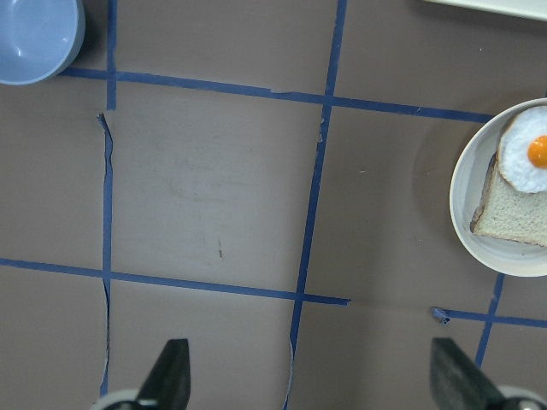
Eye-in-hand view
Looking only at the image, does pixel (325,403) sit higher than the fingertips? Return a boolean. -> False.
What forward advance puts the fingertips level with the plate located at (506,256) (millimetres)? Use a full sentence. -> The axial distance from the jaws to the plate located at (506,256) is 302 millimetres.
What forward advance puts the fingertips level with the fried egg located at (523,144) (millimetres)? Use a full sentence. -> The axial distance from the jaws to the fried egg located at (523,144) is 270 millimetres.
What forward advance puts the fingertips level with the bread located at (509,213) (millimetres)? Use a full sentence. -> The axial distance from the jaws to the bread located at (509,213) is 287 millimetres.
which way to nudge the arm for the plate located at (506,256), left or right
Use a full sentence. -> From the hand's current position, the plate located at (506,256) is to the right.
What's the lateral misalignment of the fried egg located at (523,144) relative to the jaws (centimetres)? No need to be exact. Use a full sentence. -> The lateral move that lines the hand up with the fried egg located at (523,144) is 25 centimetres to the right.
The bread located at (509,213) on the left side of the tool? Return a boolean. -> False
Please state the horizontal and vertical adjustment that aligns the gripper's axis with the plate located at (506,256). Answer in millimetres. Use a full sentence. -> The in-plane displacement from the gripper axis to the plate located at (506,256) amounts to 255 millimetres to the right and 35 millimetres down.
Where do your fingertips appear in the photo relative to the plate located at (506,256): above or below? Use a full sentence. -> The fingertips appear below the plate located at (506,256) in the photo.
